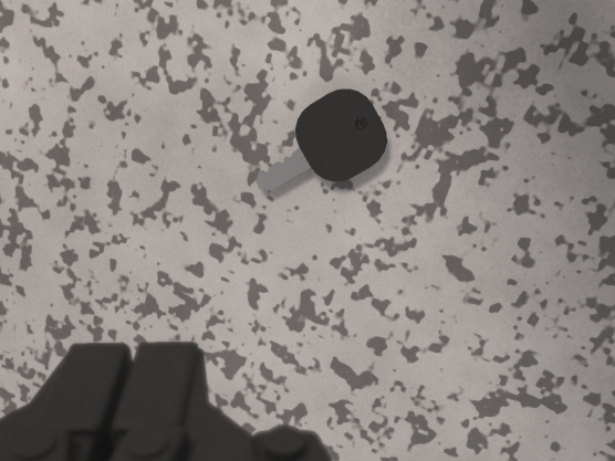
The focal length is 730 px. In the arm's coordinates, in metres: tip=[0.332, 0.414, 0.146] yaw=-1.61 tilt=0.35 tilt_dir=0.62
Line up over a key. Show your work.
Key: pixel (332, 140)
Going straight down, the gripper lands at: (331, 220)
Gap right in the picture ≈ 0.001 m
Gap up in the picture ≈ 0.026 m
Picture right, in the arm's axes = (cos(yaw), sin(yaw)) = (cos(-1.61), sin(-1.61)) = (-0.039, -0.999)
Picture up, in the arm's axes = (-sin(yaw), cos(yaw)) = (0.999, -0.039)
Move = gap right × picture right + gap up × picture up = 0.001 × (-0.039, -0.999) + 0.026 × (0.999, -0.039) = (0.026, -0.002) m
New position = tip + move = (0.332, 0.414) + (0.026, -0.002) = (0.358, 0.412) m
Distance to move = √(0.026² + (-0.002)²) = 0.026 m
Lined up before moving (within 0.02 m)? 0.026 ≥ 0.02, so no
